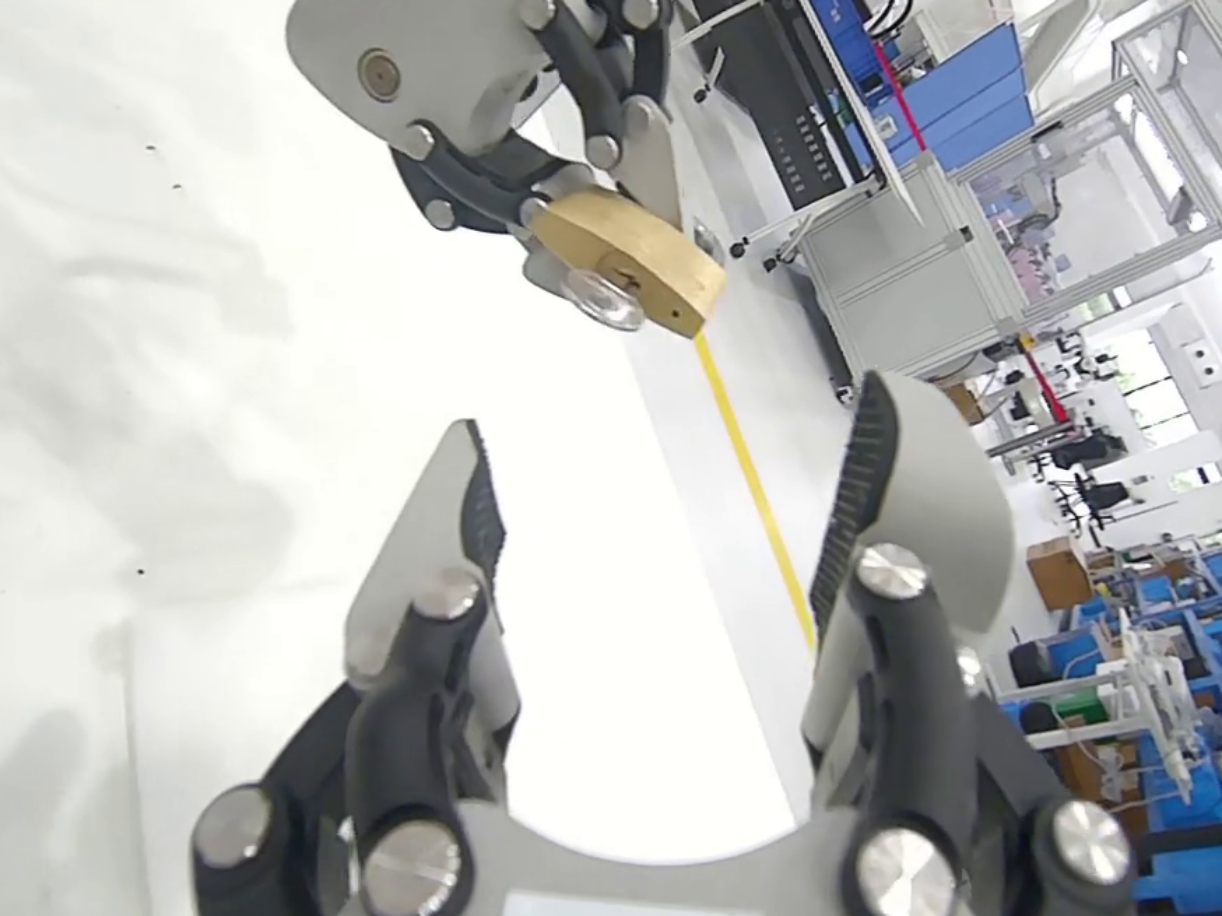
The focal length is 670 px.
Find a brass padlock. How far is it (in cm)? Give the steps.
Position in the image: (635, 263)
Opposite edges: (551, 200), (713, 307)
Apparent size = √((713 − 551)² + (307 − 200)²) = 194 px
True size ≈ 5.0 cm
Depth = focal length × true size / apparent size = 670 × 5.0 / 194 = 17.3 cm
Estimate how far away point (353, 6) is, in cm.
15.3
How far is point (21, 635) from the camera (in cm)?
22.0
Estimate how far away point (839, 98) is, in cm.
294.6
